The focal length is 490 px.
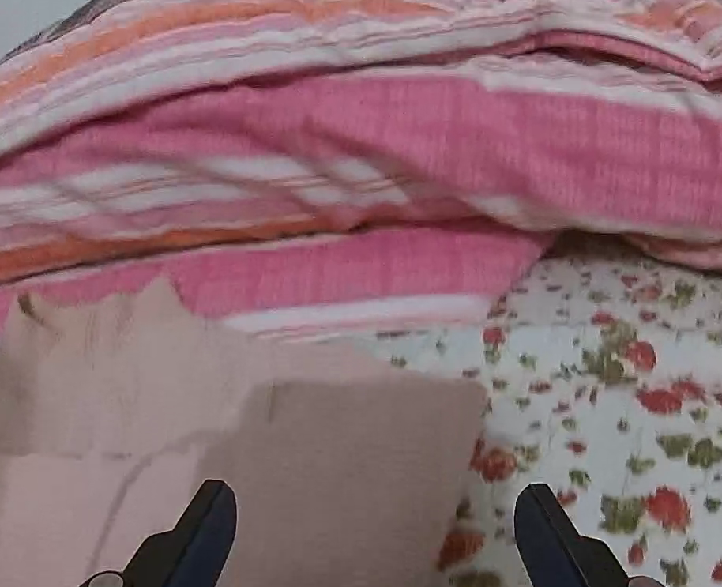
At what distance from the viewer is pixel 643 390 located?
0.195 meters

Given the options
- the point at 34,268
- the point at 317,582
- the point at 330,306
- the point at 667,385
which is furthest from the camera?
the point at 34,268

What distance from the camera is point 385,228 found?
30.7 cm

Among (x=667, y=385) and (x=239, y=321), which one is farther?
(x=239, y=321)

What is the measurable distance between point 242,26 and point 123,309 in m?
0.192

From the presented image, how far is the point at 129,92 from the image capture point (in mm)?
266

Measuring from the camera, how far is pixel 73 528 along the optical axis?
0.155 m

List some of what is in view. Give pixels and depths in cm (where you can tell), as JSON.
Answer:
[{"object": "sweater", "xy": [287, 498]}, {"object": "floral sheet", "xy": [721, 498], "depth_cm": 13.8}]

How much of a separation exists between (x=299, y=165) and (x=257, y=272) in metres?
0.072

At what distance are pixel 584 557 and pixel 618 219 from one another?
8.93 inches

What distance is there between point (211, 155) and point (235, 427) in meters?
0.166

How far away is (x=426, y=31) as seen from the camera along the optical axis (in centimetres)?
25.2

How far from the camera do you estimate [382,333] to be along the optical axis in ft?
0.834

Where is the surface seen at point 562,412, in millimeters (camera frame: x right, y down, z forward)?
(88, 50, 193)

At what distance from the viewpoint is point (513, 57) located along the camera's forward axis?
0.257 metres

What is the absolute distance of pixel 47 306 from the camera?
28.9 centimetres

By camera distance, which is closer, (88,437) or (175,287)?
(88,437)

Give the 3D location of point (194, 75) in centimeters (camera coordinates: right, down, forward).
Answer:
(-9.9, -13.4, 26.1)
